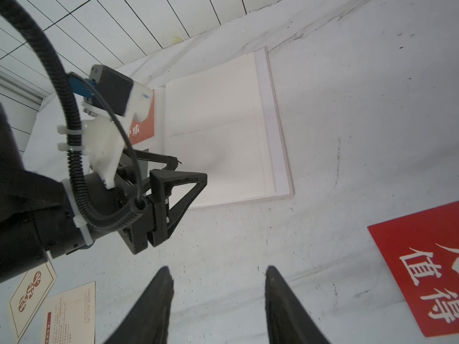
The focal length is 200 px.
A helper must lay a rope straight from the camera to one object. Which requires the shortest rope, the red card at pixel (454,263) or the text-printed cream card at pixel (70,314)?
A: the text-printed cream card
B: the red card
B
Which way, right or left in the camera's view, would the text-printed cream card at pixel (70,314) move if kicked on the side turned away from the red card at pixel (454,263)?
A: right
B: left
A
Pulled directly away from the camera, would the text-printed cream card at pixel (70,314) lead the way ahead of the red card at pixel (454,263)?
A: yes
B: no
A
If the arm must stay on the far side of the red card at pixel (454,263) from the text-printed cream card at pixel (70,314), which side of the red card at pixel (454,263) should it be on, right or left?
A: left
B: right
B
